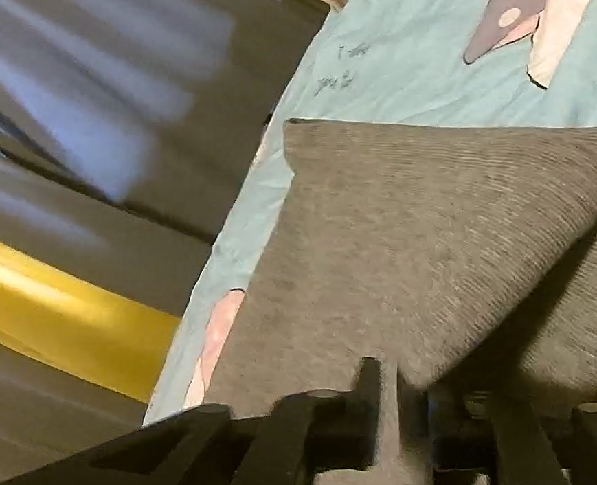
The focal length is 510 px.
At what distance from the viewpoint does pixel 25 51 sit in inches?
44.06

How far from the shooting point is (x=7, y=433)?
1197mm

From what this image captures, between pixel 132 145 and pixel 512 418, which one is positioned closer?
pixel 512 418

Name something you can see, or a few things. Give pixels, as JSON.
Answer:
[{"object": "pants", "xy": [427, 253]}]

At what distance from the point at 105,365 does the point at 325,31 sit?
3.452 ft

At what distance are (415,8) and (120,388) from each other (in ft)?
4.093

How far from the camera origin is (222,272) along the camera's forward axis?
526mm

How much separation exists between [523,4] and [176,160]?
112.1 cm

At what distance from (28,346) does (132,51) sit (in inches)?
31.73

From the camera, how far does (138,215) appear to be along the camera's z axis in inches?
48.71

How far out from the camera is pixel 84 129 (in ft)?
3.907

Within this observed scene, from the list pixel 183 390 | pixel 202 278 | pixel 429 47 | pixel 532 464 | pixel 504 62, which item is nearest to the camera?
pixel 532 464

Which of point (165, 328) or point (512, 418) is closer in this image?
point (512, 418)

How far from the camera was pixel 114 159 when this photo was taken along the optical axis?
1.218m

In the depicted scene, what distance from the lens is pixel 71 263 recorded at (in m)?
1.184

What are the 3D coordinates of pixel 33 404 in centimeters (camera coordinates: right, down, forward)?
(-74.6, 42.4, 122.1)

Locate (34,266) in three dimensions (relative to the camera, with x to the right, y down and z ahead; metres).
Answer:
(-0.674, 0.056, 1.169)

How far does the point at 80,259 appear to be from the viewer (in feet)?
3.898
